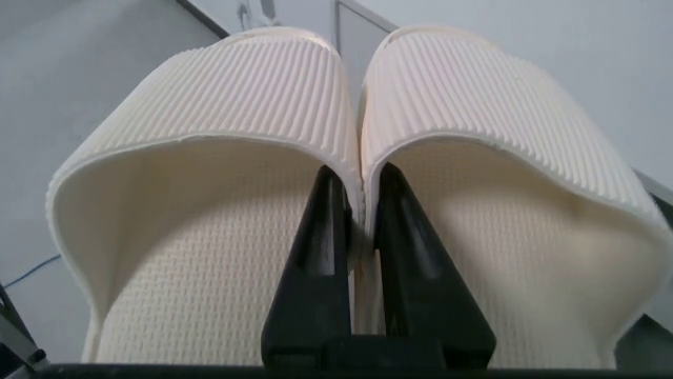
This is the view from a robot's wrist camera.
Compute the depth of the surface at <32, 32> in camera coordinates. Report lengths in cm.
It's 171.7 centimetres away.
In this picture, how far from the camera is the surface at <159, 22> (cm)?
That's 165.8 centimetres.
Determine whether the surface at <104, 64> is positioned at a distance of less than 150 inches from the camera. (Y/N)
Y
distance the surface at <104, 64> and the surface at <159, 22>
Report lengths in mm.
Around 321 millimetres, point to point.
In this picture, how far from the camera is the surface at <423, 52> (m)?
About 0.175 metres.
